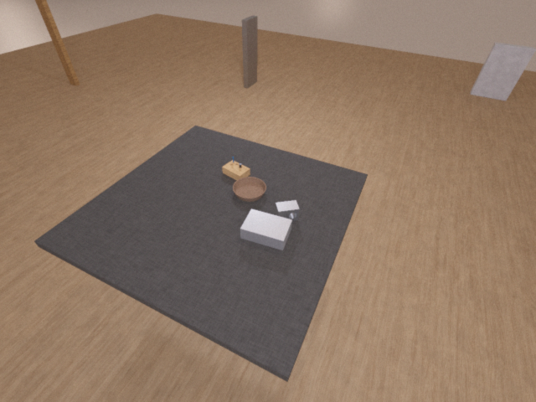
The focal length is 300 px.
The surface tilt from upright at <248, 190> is 90°.
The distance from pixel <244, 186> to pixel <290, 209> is 8.6 inches.
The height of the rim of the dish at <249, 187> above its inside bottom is 0.6 inches.
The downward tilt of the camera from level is 43°.
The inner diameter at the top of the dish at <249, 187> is 4.2 inches.
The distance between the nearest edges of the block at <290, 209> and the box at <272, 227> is 0.5 inches.
